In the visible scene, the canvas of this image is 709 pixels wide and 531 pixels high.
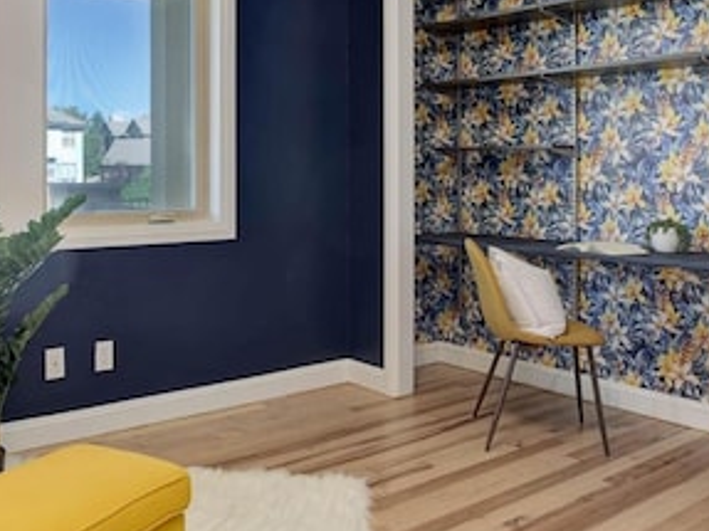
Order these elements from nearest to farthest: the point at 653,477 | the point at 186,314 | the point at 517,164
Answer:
the point at 653,477
the point at 186,314
the point at 517,164

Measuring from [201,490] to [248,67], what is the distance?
2.02 m

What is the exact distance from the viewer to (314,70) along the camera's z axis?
4348 mm

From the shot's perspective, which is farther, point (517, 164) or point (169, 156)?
point (517, 164)

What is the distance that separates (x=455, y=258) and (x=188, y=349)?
175cm

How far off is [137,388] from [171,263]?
578 mm

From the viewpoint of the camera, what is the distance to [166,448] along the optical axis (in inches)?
137

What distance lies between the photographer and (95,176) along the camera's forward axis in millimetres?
3651

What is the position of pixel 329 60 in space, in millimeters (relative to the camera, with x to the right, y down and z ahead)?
(-135, -1066, 4406)

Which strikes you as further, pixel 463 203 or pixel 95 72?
pixel 463 203

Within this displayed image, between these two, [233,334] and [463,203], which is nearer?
[233,334]

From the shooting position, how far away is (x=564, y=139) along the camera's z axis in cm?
440

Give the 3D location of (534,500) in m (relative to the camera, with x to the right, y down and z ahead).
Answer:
(0.60, 0.78, 3.05)

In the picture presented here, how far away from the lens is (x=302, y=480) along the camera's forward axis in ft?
10.3

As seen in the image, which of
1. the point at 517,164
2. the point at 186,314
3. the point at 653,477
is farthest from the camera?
the point at 517,164

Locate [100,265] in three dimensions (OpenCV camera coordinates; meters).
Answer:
(-1.10, 0.00, 3.62)

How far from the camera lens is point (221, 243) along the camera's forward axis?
4.03m

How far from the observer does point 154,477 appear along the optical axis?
6.63ft

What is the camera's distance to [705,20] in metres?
3.80

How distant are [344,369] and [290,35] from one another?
175cm

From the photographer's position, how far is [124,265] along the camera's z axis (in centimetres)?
370

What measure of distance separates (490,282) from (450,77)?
5.65ft

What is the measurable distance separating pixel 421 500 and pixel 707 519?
90cm
